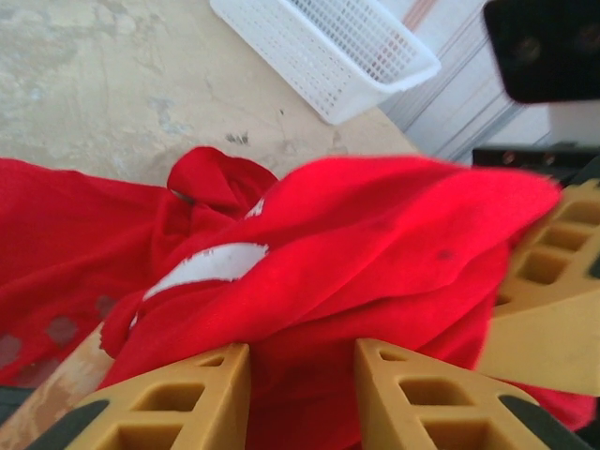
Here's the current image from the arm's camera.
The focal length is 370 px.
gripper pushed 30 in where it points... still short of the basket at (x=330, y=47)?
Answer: no
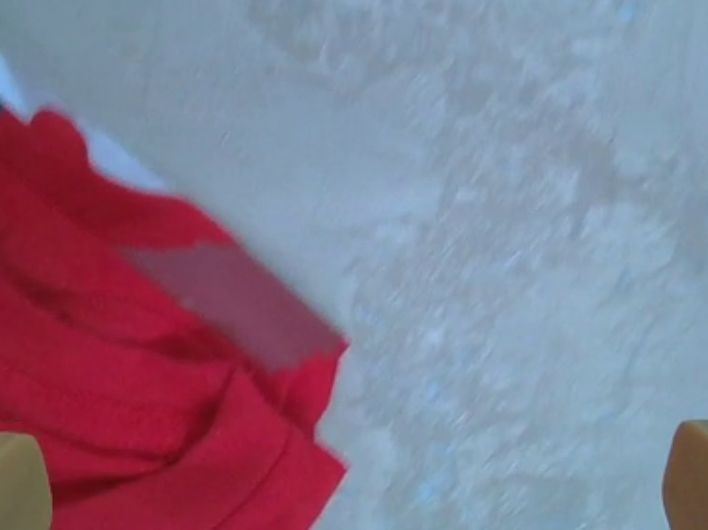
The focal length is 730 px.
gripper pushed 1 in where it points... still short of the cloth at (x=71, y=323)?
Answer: yes
